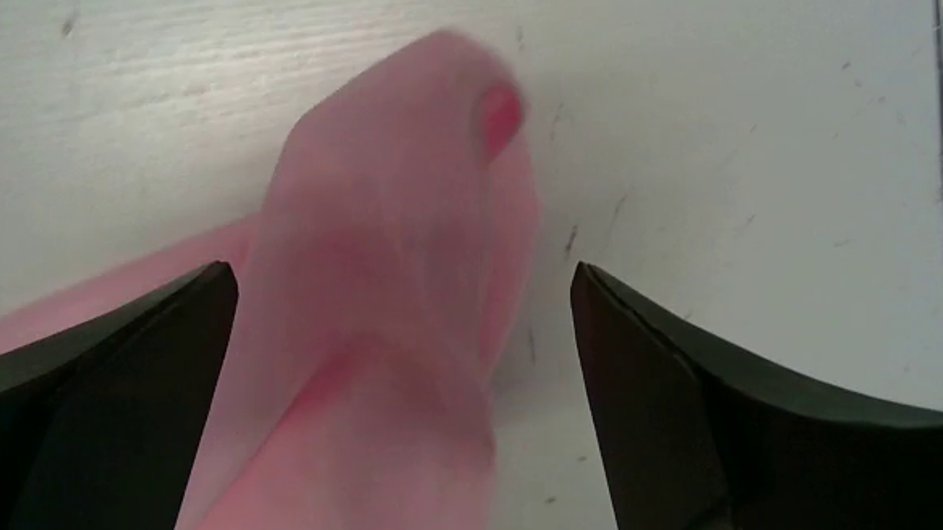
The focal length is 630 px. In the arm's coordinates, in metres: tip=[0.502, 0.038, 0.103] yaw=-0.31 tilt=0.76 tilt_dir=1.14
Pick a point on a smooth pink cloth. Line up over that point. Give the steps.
Smooth pink cloth: at (381, 262)
Spot straight below the gripper: (387, 226)
Offset right in the image: about -0.003 m
Offset up in the image: about -0.014 m
Image right, in the arm's axes = (cos(yaw), sin(yaw)) = (cos(-0.31), sin(-0.31)) = (0.952, -0.305)
Image up, in the arm's axes = (-sin(yaw), cos(yaw)) = (0.305, 0.952)
Move = offset right * image right + offset up * image up = -0.003 * (0.952, -0.305) + (-0.014) * (0.305, 0.952) = (-0.007, -0.012) m
Goal = tip + move = (0.502, 0.038) + (-0.007, -0.012) = (0.495, 0.026) m
Distance to move = sqrt((-0.007)^2 + (-0.012)^2) = 0.014 m
Already lined up (within 0.02 m)? 0.014 < 0.02, so yes
